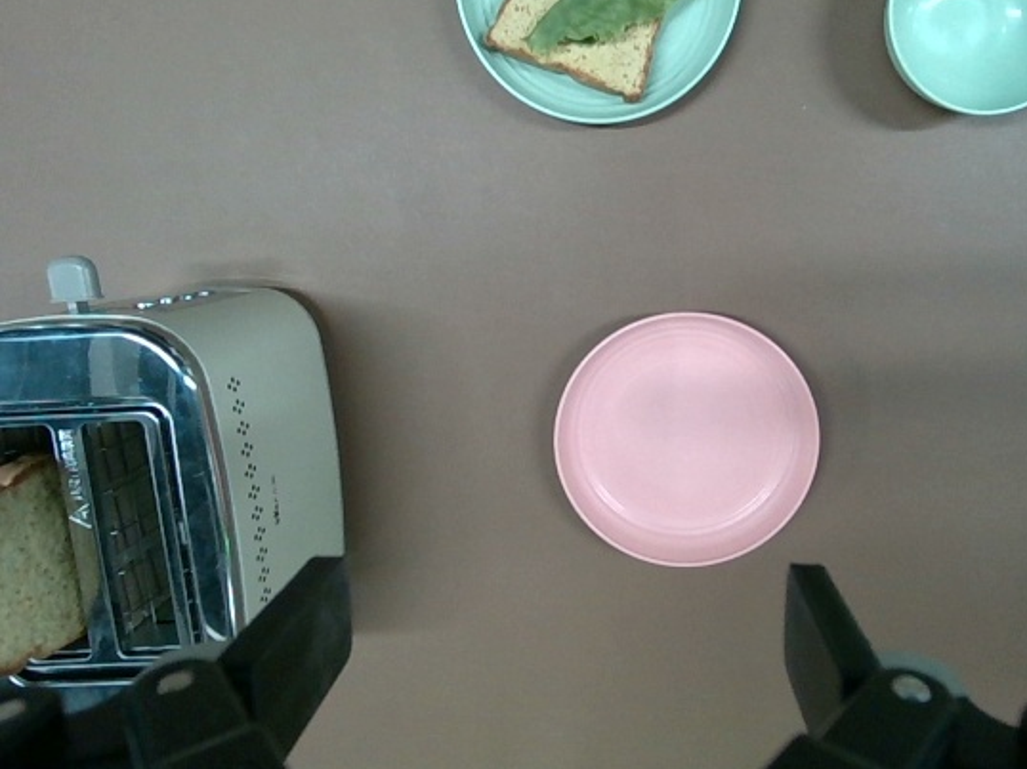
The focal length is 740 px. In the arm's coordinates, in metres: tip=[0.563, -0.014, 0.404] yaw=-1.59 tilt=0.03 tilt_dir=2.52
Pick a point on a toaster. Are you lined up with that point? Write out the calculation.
Toaster: at (180, 409)
Spot straight below the gripper: (612, 346)
Error right in the picture ≈ -0.234 m
Error up in the picture ≈ -0.007 m
Picture right, in the arm's axes = (cos(yaw), sin(yaw)) = (cos(-1.59), sin(-1.59)) = (-0.019, -1.000)
Picture up, in the arm's axes = (-sin(yaw), cos(yaw)) = (1.000, -0.019)
Move = error right × picture right + error up × picture up = -0.234 × (-0.019, -1.000) + (-0.007) × (1.000, -0.019) = (-0.003, 0.234) m
New position = tip + move = (0.563, -0.014) + (-0.003, 0.234) = (0.560, 0.220) m
Distance to move = √((-0.003)² + 0.234²) = 0.234 m
Lined up (within 0.02 m)? 0.234 ≥ 0.02, so no
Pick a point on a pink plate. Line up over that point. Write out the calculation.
Pink plate: at (690, 418)
Spot straight below the gripper: (612, 346)
Error right in the picture ≈ 0.059 m
Error up in the picture ≈ -0.059 m
Picture right, in the arm's axes = (cos(yaw), sin(yaw)) = (cos(-1.59), sin(-1.59)) = (-0.019, -1.000)
Picture up, in the arm's axes = (-sin(yaw), cos(yaw)) = (1.000, -0.019)
Move = error right × picture right + error up × picture up = 0.059 × (-0.019, -1.000) + (-0.059) × (1.000, -0.019) = (-0.060, -0.058) m
New position = tip + move = (0.563, -0.014) + (-0.060, -0.058) = (0.503, -0.072) m
Distance to move = √((-0.060)² + (-0.058)²) = 0.083 m
Lined up before moving (within 0.02 m)? 0.083 ≥ 0.02, so no
